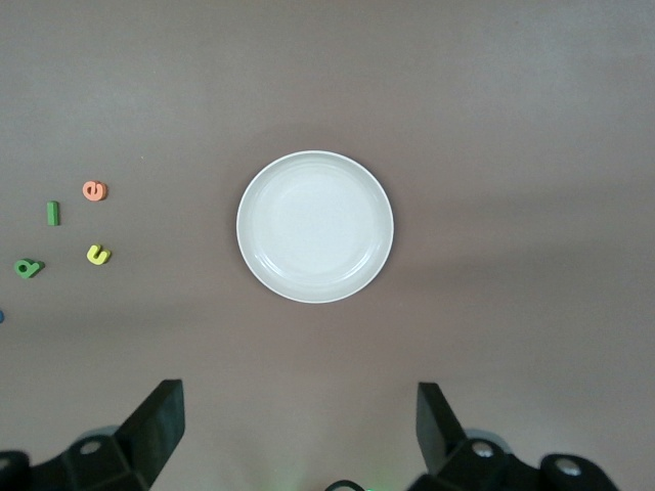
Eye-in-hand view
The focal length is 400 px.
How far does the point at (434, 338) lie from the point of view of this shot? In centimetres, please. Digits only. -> 57
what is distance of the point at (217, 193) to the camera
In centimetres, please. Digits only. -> 51
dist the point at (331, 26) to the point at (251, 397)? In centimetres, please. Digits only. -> 52
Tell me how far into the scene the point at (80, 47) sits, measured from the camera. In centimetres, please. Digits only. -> 46
